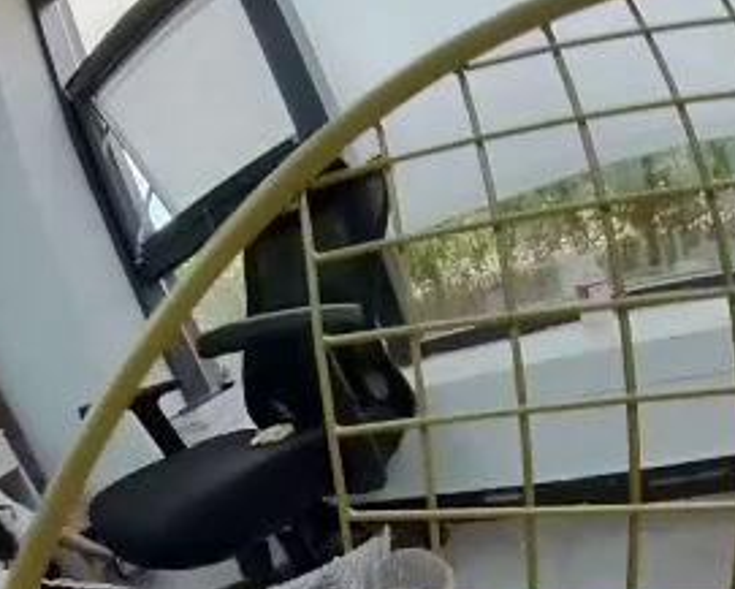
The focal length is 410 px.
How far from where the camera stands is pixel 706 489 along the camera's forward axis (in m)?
0.714

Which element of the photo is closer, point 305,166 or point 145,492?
point 305,166

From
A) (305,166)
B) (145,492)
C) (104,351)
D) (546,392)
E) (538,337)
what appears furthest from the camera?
(104,351)

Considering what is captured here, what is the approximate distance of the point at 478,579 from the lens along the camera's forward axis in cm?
69.3

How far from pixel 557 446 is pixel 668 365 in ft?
0.954

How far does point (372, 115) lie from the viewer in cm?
18.8

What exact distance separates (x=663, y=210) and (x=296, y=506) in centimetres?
117.0

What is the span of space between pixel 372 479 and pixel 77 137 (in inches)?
71.81

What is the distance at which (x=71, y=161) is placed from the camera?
1510mm

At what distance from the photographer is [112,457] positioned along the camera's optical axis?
145.6 cm

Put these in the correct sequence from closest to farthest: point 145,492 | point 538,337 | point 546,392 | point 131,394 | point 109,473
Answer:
1. point 131,394
2. point 145,492
3. point 546,392
4. point 538,337
5. point 109,473

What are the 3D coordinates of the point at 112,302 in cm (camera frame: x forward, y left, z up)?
(145.4, 95.7, 2.6)

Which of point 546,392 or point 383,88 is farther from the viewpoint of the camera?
point 546,392

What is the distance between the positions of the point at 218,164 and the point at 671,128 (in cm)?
134.2

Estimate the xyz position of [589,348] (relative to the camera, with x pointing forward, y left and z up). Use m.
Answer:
(0.791, -0.453, -0.085)

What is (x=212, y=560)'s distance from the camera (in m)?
0.406

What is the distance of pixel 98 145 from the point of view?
1566 mm

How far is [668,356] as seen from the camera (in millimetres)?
720

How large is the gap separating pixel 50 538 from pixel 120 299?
1.606 m

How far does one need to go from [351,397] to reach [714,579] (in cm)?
75.7

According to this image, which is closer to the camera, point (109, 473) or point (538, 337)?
point (538, 337)

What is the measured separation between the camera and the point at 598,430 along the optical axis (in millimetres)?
784

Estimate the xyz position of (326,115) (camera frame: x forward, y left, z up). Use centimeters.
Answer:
(119.8, 10.8, 50.4)
